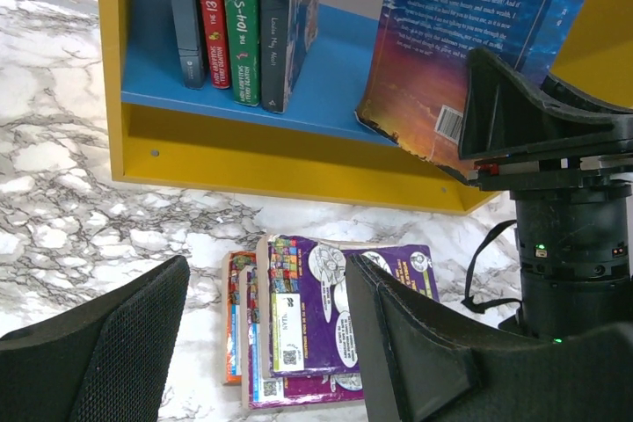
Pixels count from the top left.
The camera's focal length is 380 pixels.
To line the gripper up with the top purple book at (310,347), it needs to move 3 cm to the right.
The blue board at (329,90) is at a depth of 40 cm.
To reach the blue board at (329,90), the hand has to go right.
